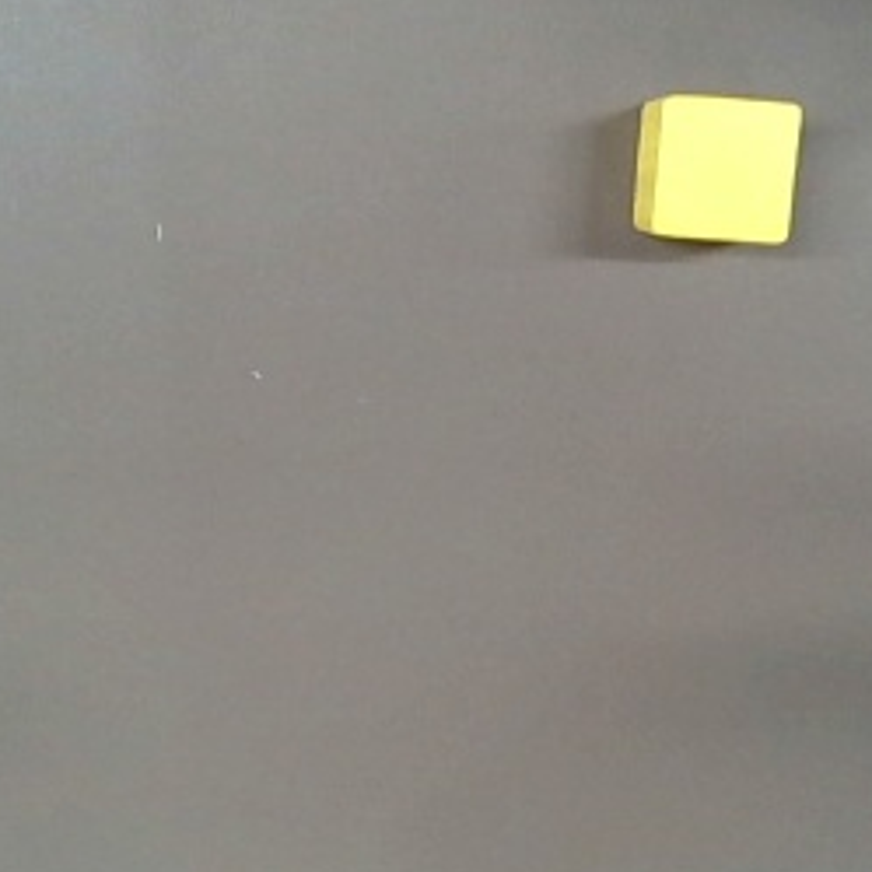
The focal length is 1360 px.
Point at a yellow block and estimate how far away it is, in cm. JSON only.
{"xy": [712, 155], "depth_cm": 47.8}
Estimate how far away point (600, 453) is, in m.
0.556
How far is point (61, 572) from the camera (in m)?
0.567
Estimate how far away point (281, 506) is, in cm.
56.0
